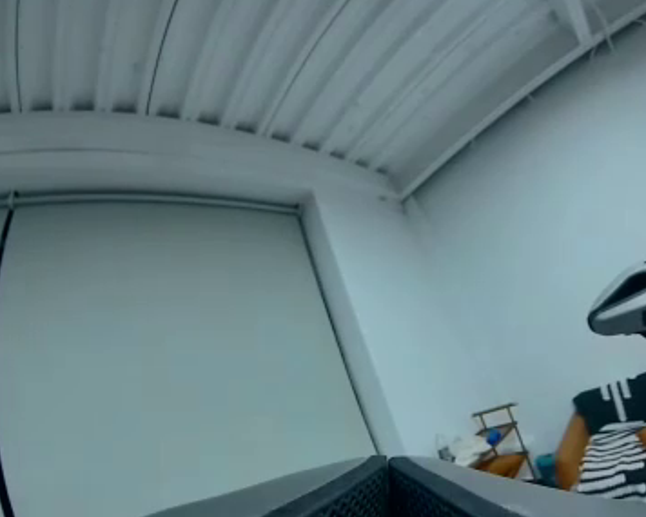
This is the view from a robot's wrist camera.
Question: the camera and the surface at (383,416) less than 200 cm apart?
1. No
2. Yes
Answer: 2. Yes

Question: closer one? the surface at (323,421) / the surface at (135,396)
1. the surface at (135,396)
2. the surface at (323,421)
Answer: 1. the surface at (135,396)

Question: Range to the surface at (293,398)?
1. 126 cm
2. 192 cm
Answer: 1. 126 cm

